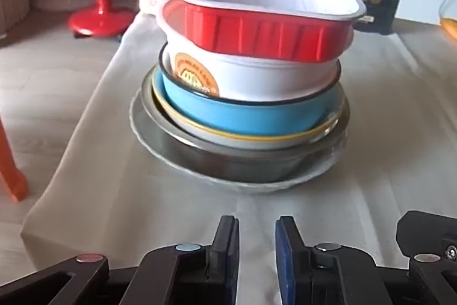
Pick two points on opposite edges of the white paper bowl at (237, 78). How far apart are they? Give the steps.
Actual size ≈ 10.7 cm
Edge pixels: (166, 36), (313, 93)
Apparent size = √((313 - 166)² + (93 - 36)²) = 158 px
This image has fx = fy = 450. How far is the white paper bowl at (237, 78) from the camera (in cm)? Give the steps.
Depth = focal length × actual size / apparent size = 450 × 10.7 / 158 = 30.5 cm
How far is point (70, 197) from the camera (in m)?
0.326
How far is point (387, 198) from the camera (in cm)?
37.8
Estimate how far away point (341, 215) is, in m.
0.354
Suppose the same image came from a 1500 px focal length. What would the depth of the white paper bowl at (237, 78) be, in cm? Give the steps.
Depth = focal length × actual size / apparent size = 1500 × 10.7 / 158 = 101.6 cm
